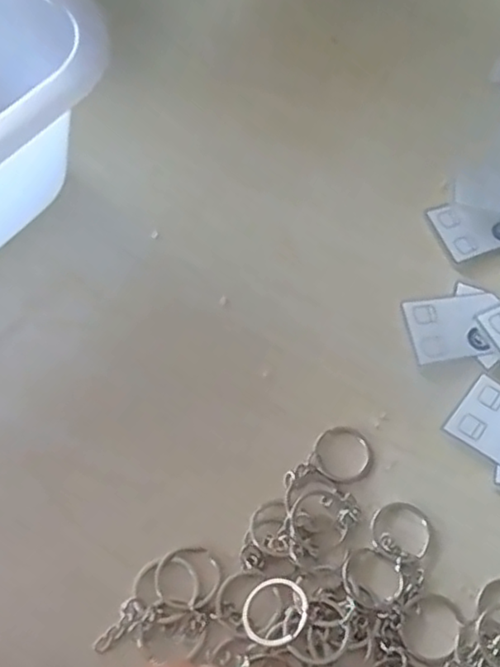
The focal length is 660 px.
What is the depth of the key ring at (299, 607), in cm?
24.6
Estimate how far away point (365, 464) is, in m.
0.277
